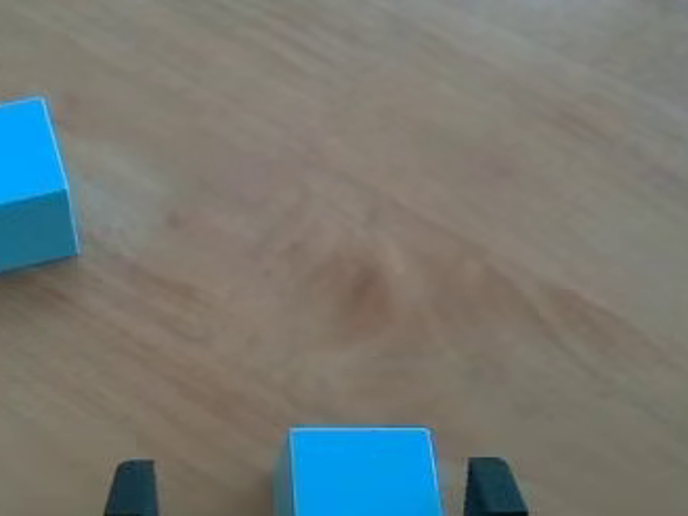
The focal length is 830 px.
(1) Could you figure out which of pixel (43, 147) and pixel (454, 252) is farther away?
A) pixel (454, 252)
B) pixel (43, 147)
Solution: A
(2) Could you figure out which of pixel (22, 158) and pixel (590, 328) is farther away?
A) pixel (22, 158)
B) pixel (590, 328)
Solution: B
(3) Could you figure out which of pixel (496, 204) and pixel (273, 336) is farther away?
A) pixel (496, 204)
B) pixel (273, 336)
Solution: A
